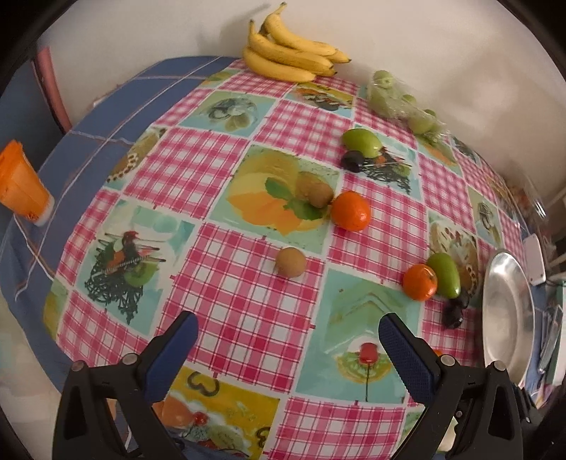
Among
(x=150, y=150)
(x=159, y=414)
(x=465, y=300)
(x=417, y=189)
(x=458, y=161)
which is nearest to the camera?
(x=159, y=414)

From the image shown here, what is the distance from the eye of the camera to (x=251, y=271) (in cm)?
18.9

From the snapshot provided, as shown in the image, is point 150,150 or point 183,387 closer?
point 183,387

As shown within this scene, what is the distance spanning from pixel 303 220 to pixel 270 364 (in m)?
0.139

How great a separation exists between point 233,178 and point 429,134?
14.61 inches

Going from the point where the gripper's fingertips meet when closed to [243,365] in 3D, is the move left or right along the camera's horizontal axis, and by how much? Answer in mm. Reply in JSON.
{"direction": "left", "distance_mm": 35}

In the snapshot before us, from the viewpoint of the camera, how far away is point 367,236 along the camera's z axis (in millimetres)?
221

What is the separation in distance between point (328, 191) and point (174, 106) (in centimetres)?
30.2

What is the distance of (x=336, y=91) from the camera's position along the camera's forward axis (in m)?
0.349

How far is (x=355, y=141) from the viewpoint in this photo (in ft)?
0.810

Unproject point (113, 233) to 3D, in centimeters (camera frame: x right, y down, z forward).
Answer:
(-18.8, -1.7, 18.0)

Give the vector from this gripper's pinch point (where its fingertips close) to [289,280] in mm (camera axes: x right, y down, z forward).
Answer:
(3, -8, 60)

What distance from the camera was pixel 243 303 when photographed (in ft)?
0.577

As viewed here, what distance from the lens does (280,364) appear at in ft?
0.524

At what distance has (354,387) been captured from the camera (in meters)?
0.157

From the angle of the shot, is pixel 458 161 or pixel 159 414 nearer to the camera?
pixel 159 414

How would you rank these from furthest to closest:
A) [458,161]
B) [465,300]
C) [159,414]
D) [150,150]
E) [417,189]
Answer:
1. [458,161]
2. [417,189]
3. [150,150]
4. [465,300]
5. [159,414]

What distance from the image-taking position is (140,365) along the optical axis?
5.8 centimetres

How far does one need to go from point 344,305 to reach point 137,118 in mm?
418

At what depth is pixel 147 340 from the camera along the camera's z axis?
14.9cm

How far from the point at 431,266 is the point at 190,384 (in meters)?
0.257

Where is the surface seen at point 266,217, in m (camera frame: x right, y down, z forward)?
(-0.020, -0.031, 0.212)

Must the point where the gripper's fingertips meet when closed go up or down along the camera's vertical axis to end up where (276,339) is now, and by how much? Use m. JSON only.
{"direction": "down", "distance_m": 0.040}

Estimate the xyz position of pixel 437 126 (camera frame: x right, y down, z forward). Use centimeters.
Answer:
(28.0, -22.8, 28.3)

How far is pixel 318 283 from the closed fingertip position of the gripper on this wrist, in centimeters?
6.9

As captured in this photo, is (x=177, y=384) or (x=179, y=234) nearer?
(x=177, y=384)

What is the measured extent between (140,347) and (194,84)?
447 mm
